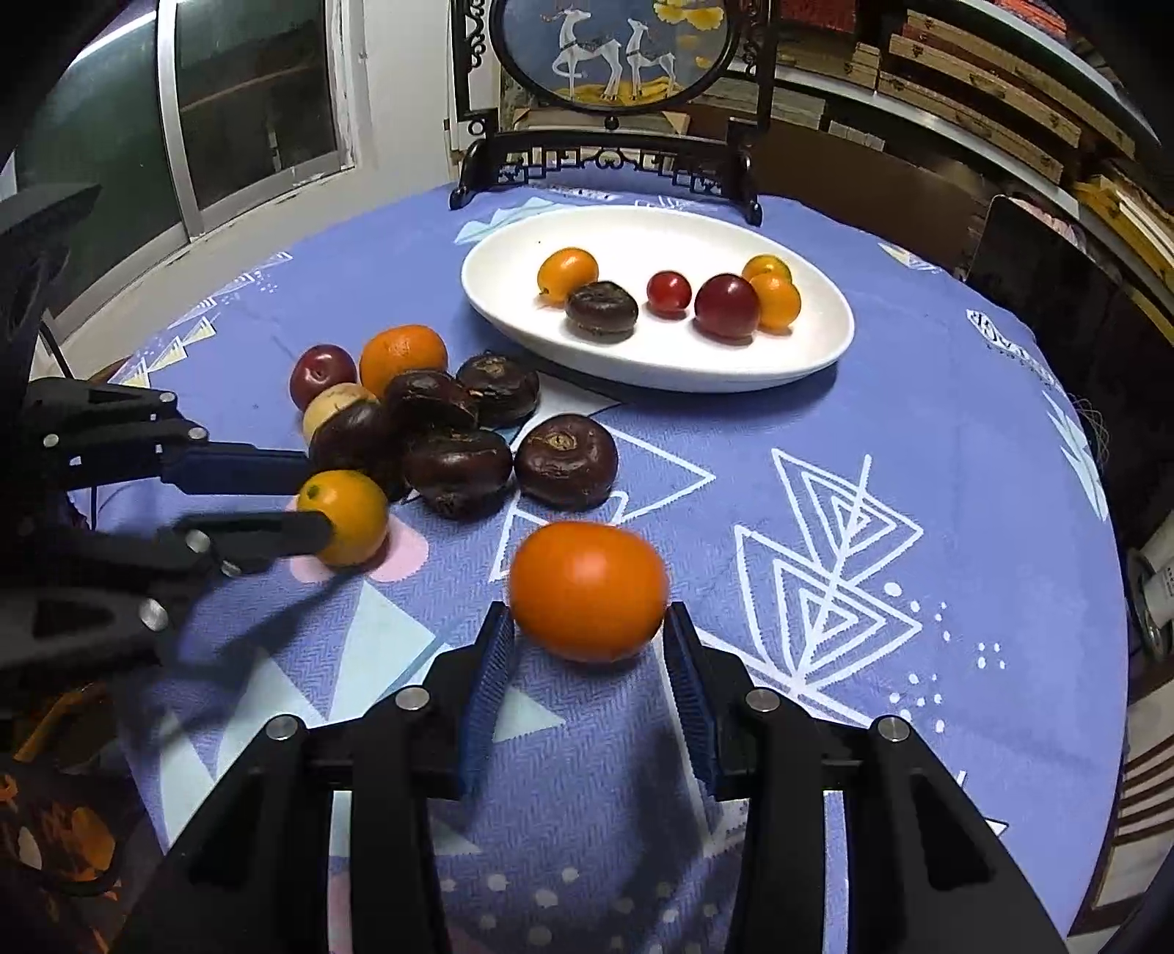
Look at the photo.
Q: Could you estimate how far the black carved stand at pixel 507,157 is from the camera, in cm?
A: 47.2 centimeters
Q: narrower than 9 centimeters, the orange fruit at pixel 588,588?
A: Yes
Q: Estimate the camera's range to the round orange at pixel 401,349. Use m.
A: 0.189 meters
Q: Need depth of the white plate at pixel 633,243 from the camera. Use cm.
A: 33.3 centimeters
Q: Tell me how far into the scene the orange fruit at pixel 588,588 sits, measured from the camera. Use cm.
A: 10.6 centimeters
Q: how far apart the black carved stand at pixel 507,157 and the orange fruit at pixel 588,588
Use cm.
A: 61.5 centimeters
